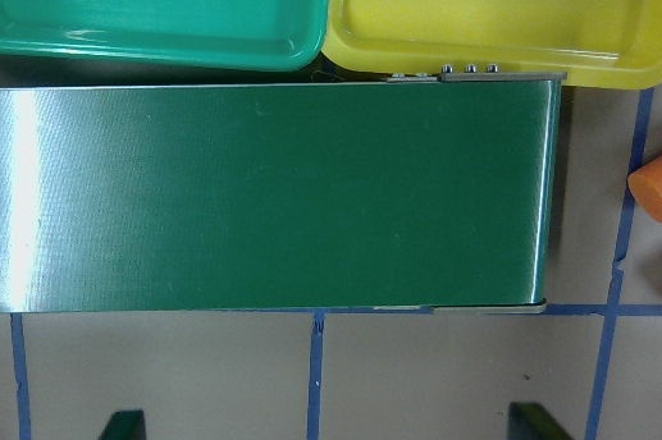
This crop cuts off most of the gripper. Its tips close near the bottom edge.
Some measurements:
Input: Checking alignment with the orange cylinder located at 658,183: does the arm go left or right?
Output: Easy: right.
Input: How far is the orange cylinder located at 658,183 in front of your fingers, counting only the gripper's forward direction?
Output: 27.2 centimeters along the approach axis.
